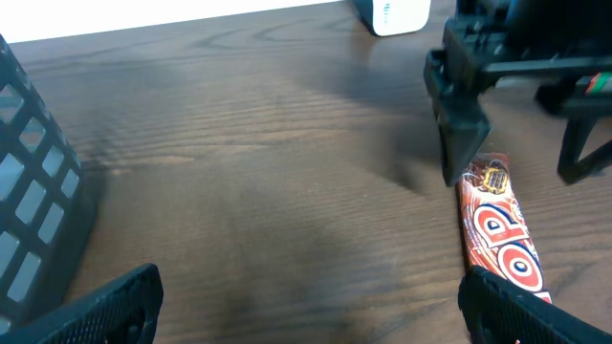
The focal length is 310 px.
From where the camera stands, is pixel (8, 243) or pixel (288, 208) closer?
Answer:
pixel (8, 243)
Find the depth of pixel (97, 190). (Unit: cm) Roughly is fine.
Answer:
27 cm
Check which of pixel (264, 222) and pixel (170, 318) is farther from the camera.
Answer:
pixel (264, 222)
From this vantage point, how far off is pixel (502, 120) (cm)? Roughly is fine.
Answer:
33 cm
